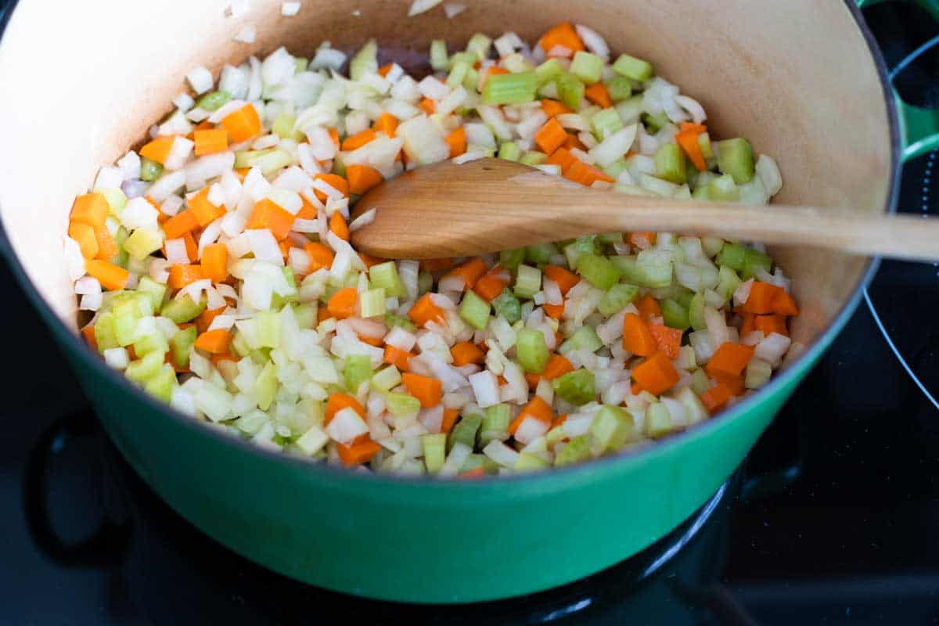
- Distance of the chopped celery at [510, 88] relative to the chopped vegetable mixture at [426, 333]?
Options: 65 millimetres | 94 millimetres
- 94 millimetres
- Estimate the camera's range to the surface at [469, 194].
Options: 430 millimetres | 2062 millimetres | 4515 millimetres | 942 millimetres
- 430 millimetres
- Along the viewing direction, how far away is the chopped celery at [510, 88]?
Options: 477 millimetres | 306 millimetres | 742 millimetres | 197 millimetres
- 477 millimetres
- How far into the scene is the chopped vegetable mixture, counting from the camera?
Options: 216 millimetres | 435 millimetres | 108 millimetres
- 435 millimetres
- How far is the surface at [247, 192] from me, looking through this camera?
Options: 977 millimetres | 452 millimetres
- 452 millimetres
